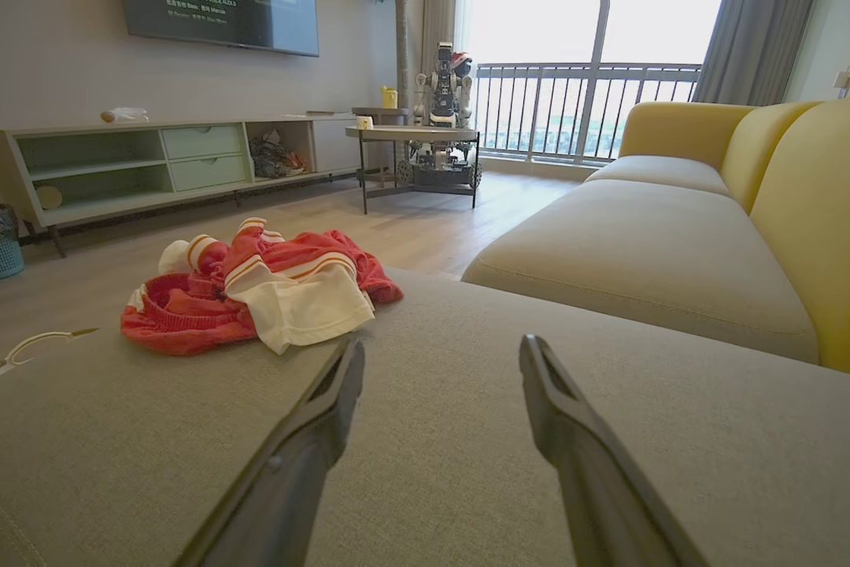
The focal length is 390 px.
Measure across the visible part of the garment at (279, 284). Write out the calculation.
Real span ≈ 27.1 cm
Edges: (141, 286), (394, 284)
Span in the image = √((394 − 141)² + (286 − 284)²) = 253 px
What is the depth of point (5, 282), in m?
1.391
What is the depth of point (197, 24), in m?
2.032
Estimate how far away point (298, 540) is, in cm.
6.8
